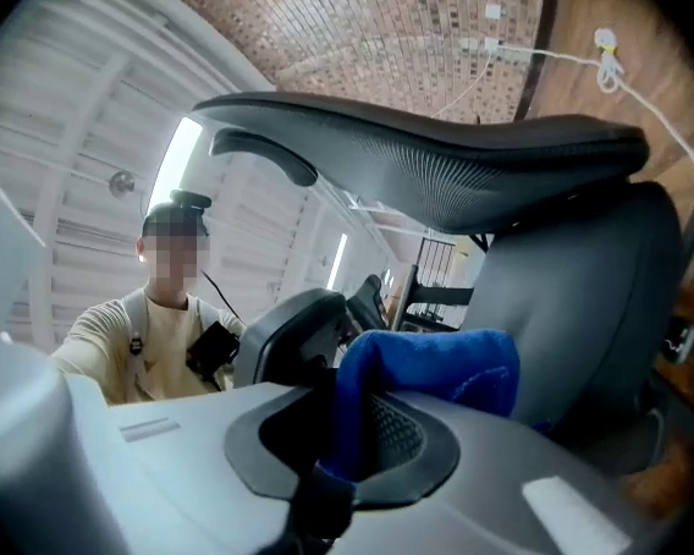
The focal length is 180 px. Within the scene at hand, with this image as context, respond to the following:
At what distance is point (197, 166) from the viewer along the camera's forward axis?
59.37 inches

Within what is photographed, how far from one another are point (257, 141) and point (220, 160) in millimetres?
2151

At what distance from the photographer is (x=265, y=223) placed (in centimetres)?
265.3

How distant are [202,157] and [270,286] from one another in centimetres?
222.5

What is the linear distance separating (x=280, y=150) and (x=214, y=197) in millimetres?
2108

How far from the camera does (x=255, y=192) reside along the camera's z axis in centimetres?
231.8

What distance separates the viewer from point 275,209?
2.741 m

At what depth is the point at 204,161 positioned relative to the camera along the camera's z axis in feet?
5.106

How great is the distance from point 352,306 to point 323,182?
123.22 inches

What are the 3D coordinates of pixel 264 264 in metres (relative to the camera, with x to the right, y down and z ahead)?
(-1.355, -0.214, 2.883)

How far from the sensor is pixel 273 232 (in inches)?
112.12

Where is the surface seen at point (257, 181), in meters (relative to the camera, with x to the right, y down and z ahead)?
(-1.250, -1.345, 2.270)

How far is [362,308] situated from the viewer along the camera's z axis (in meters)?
0.316

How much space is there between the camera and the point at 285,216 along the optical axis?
2969mm
